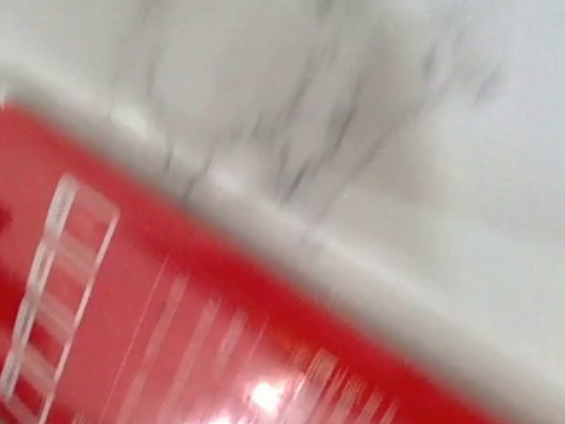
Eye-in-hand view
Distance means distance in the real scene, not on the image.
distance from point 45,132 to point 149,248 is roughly 4.0 cm
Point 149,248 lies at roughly 14.0 cm from the camera.
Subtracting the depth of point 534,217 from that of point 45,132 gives 4.2 cm.
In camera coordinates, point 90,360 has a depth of 15.2 cm.
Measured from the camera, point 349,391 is 12.4 cm away.
